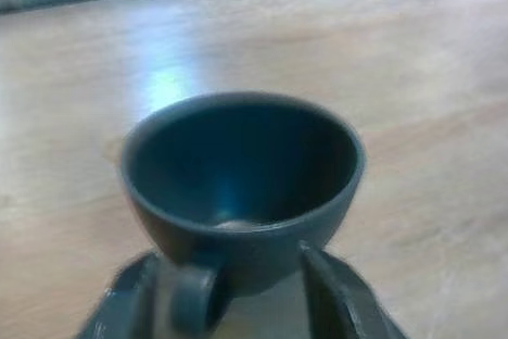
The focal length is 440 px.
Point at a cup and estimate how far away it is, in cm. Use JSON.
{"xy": [238, 176], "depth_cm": 20.6}
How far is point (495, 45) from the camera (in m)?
0.39
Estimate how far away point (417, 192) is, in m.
0.24
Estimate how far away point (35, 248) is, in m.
0.23
